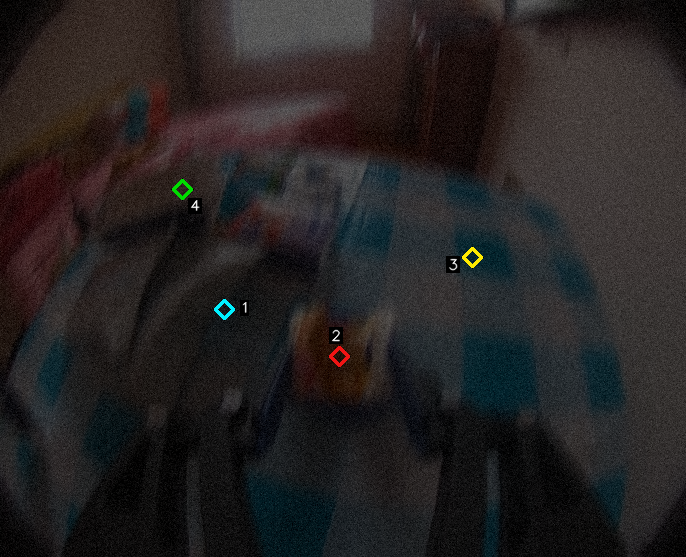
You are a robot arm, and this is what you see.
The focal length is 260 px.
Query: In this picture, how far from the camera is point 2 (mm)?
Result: 121
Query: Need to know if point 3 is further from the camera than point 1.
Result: yes
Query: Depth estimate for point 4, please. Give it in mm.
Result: 157
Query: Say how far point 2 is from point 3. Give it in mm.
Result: 153
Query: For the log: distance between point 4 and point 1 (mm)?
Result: 94
